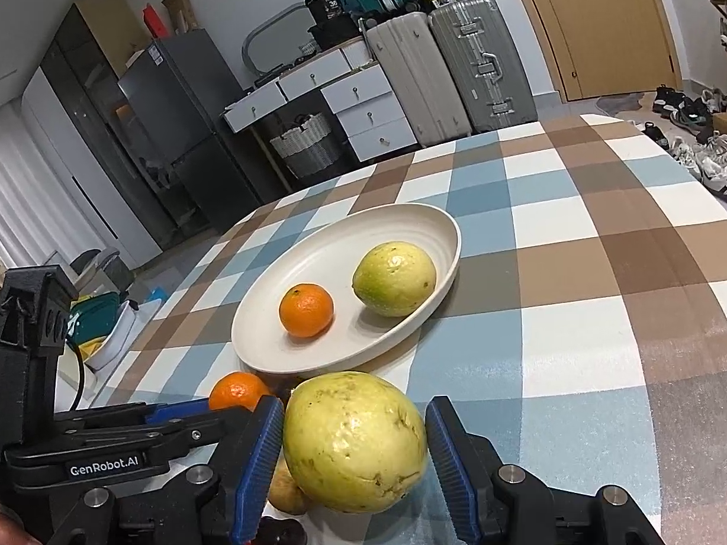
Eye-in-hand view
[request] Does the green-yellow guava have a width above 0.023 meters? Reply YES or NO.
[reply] YES
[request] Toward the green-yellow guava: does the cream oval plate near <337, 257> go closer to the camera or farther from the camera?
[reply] Closer
